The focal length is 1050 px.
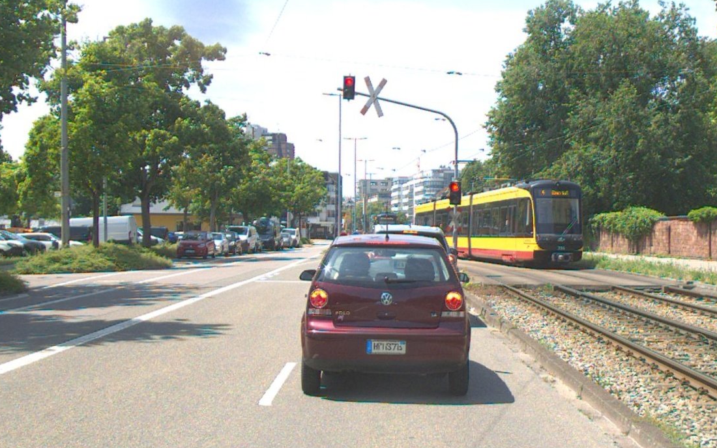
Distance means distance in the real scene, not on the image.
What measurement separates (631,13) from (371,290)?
70916 millimetres

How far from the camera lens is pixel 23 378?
10.7m

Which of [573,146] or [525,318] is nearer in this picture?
[525,318]

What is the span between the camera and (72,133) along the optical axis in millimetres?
43935

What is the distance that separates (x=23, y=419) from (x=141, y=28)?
48.4m

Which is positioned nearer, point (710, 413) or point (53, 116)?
point (710, 413)

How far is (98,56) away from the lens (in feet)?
152

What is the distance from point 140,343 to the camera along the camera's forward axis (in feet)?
46.6

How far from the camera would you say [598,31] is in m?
74.3

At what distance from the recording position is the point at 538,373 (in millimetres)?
11702

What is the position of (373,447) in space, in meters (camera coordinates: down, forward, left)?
(1.51, 7.42, -0.11)

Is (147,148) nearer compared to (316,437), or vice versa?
(316,437)

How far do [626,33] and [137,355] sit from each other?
2575 inches

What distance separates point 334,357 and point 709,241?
4056 centimetres

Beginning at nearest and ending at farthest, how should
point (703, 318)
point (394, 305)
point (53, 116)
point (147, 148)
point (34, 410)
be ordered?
point (34, 410), point (394, 305), point (703, 318), point (53, 116), point (147, 148)

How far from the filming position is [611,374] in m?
11.6

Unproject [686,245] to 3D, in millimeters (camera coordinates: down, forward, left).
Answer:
(1007, 50717, -15982)

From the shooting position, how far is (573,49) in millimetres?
73999

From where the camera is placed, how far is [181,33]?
183 ft

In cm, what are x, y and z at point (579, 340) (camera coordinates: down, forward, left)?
(163, 1539, -325)

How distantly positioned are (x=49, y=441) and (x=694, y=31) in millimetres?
76427

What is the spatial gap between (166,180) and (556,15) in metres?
36.4

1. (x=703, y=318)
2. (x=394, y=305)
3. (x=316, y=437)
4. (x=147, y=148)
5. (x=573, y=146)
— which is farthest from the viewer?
(x=573, y=146)
